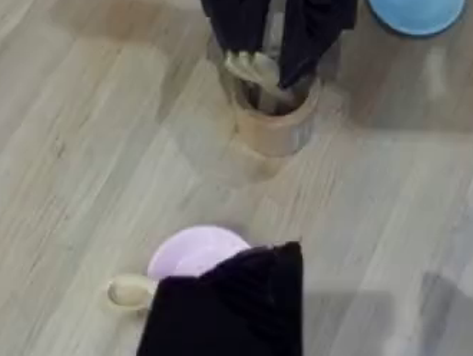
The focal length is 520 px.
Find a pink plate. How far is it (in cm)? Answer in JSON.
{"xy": [201, 246], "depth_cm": 36.2}
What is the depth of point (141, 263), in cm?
36.5
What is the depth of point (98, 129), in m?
0.385
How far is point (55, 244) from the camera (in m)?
0.364
